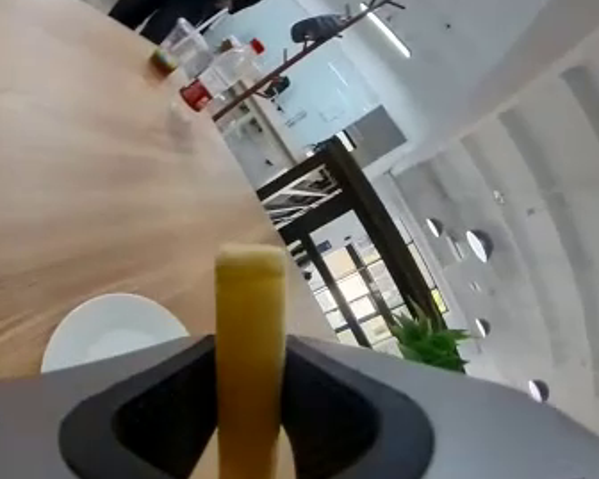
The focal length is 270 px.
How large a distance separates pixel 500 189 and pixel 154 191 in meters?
5.867

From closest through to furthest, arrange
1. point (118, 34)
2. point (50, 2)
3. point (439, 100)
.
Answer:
point (50, 2), point (118, 34), point (439, 100)

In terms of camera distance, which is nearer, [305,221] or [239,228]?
[239,228]

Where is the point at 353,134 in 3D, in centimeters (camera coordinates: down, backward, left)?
(-202.9, -507.2, -111.0)

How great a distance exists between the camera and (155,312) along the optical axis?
0.759 feet

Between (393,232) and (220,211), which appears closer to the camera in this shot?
(220,211)

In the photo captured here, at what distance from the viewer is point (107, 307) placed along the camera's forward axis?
0.185 metres

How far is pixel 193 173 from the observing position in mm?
437

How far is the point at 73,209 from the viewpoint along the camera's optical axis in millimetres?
195

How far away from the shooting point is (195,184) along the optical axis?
0.426 meters

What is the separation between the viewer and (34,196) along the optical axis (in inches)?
6.28

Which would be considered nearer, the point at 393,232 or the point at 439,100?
the point at 393,232

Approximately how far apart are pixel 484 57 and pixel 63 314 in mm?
4759

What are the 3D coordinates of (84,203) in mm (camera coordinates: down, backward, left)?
(-30, -208, 206)

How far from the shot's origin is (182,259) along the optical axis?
1.032 feet

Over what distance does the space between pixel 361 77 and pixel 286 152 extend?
13.836ft

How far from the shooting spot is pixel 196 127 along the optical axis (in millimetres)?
548

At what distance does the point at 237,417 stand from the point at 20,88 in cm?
35.6

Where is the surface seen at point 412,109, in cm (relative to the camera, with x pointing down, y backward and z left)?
(-234.3, -460.9, -217.6)

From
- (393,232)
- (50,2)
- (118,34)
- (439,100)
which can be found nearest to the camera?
(50,2)

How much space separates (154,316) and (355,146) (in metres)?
5.388

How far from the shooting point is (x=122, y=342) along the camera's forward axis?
190mm
